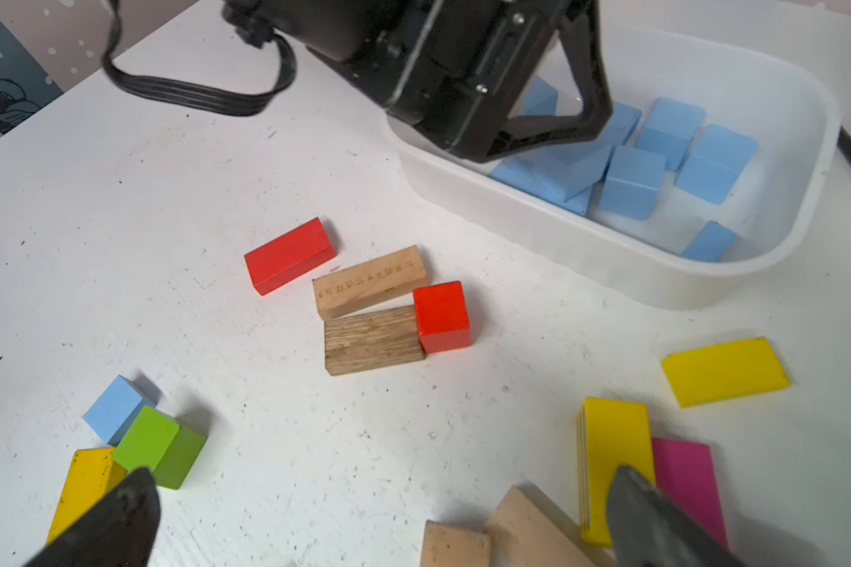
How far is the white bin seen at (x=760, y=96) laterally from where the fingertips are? Right by 23.3 centimeters
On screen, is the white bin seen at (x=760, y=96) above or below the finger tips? Above
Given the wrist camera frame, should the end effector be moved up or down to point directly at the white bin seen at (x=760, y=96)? Up
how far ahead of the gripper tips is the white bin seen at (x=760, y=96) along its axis 22.4 centimeters
